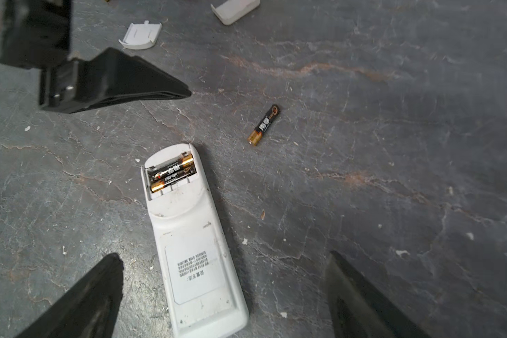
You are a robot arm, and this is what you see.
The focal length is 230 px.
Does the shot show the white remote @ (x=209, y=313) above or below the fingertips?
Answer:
below
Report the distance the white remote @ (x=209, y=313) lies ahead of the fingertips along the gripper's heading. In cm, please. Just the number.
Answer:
3.4
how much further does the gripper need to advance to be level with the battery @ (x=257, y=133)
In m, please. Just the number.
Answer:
0.134
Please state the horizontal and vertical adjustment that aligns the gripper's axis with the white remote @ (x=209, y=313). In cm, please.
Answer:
0.9 to the left / 9.4 down
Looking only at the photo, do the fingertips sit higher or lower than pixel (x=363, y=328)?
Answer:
higher
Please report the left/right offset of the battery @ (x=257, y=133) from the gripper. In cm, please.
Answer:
3.4 to the right
